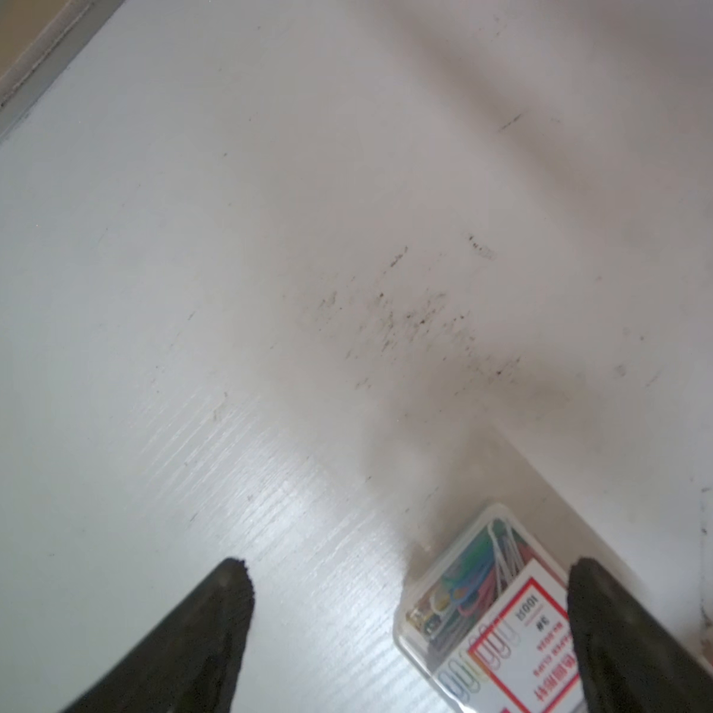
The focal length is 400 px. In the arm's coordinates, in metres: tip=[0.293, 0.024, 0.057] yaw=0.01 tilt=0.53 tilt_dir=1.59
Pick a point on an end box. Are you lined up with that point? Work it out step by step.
End box: at (497, 617)
Spot straight below the gripper: (412, 512)
Offset right in the image ≈ 0.026 m
Offset up in the image ≈ -0.022 m
Image right, in the arm's axes = (cos(yaw), sin(yaw)) = (cos(0.01), sin(0.01)) = (1.000, 0.010)
Image up, in the arm's axes = (-sin(yaw), cos(yaw)) = (-0.010, 1.000)
Move = offset right * image right + offset up * image up = 0.026 * (1.000, 0.010) + (-0.022) * (-0.010, 1.000) = (0.026, -0.022) m
Target = tip + move = (0.293, 0.024) + (0.026, -0.022) = (0.319, 0.002) m
Distance to move = sqrt(0.026^2 + (-0.022)^2) = 0.034 m
Lined up (within 0.02 m)? 0.034 >= 0.02, so no
